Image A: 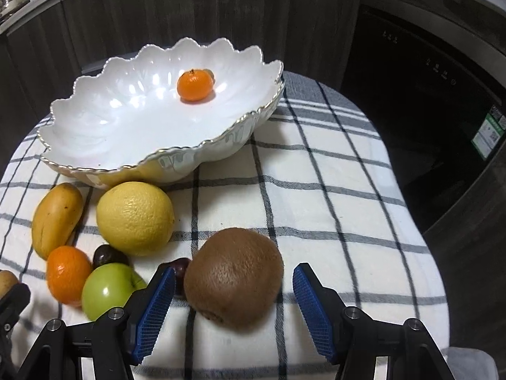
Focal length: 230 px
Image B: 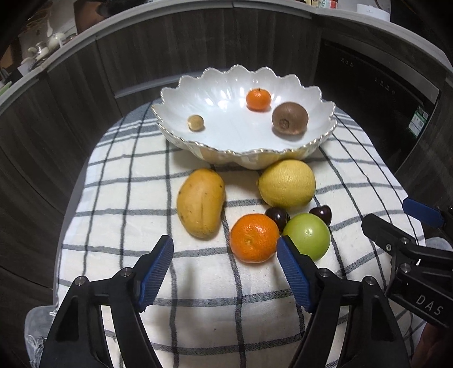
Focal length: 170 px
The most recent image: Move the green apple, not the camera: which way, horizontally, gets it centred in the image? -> Left.
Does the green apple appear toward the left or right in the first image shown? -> Left.
